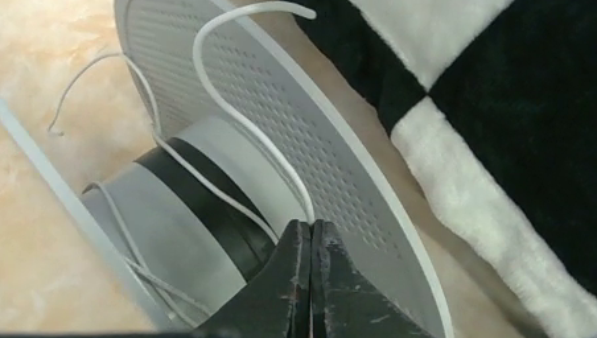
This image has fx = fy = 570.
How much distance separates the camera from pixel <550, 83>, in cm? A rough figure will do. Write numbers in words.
Twenty-four centimetres.
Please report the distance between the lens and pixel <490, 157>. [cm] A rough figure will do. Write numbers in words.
Twenty-seven centimetres.
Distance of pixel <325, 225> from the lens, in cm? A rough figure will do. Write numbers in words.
Fourteen centimetres.
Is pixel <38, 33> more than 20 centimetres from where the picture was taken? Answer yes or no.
Yes.
